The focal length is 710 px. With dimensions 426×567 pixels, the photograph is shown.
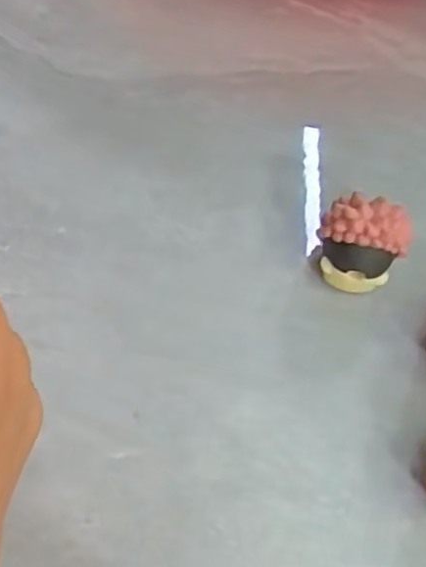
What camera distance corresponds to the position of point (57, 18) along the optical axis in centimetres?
20.5

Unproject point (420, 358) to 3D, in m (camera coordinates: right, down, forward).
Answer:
(0.047, 0.017, 0.162)

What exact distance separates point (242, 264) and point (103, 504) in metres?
0.064

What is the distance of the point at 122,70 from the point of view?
19.6cm

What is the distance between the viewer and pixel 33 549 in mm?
137

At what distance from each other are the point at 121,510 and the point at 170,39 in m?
0.127

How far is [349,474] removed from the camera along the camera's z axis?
0.485 feet

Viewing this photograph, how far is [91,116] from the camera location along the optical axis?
18.8 centimetres

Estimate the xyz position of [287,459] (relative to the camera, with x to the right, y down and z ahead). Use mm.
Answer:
(16, 38, 149)

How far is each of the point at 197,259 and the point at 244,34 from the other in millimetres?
71

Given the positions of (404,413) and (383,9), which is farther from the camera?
(383,9)

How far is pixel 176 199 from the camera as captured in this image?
17.7 cm

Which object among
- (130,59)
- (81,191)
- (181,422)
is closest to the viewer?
(181,422)

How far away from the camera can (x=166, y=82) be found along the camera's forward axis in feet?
0.641

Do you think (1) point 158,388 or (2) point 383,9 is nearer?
(1) point 158,388

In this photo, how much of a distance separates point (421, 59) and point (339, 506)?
127 millimetres

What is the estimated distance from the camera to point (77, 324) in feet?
0.527

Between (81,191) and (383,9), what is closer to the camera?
(81,191)

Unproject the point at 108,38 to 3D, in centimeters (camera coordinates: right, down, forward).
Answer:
(-2.8, -6.6, 20.2)

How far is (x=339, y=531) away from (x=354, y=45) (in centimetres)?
13.2

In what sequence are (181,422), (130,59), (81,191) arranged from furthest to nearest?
1. (130,59)
2. (81,191)
3. (181,422)

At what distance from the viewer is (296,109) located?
0.637 feet

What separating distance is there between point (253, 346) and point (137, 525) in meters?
0.047
